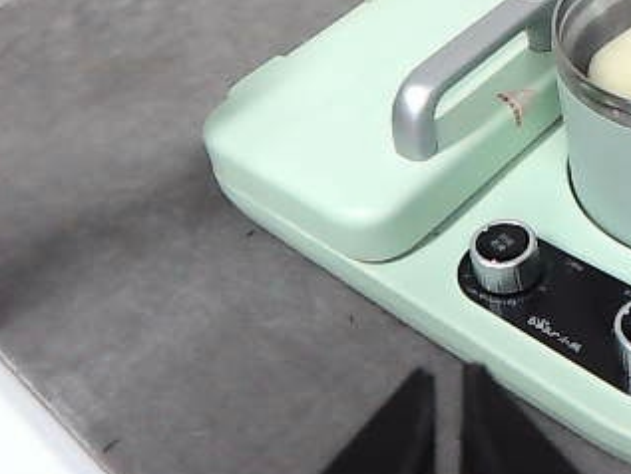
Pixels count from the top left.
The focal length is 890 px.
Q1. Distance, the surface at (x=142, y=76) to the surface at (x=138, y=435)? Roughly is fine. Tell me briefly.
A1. The distance separating the surface at (x=142, y=76) and the surface at (x=138, y=435) is roughly 14 in.

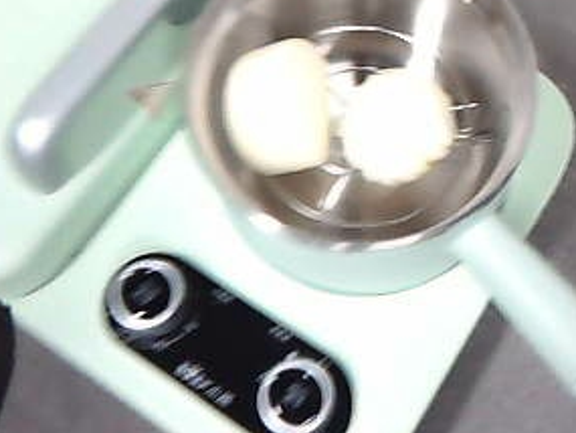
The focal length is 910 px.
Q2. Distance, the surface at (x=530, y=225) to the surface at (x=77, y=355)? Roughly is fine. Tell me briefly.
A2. The distance separating the surface at (x=530, y=225) and the surface at (x=77, y=355) is roughly 9 in.

